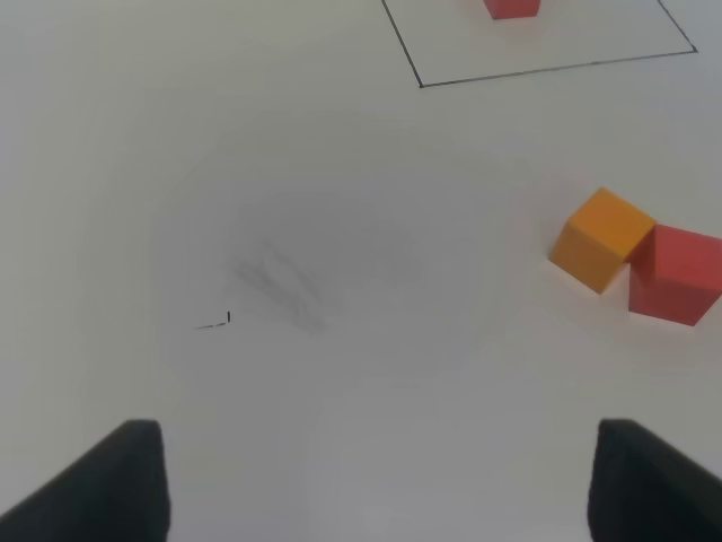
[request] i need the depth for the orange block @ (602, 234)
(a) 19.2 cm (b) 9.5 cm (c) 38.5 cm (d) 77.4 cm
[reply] c
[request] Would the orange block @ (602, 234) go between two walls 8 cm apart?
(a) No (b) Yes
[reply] b
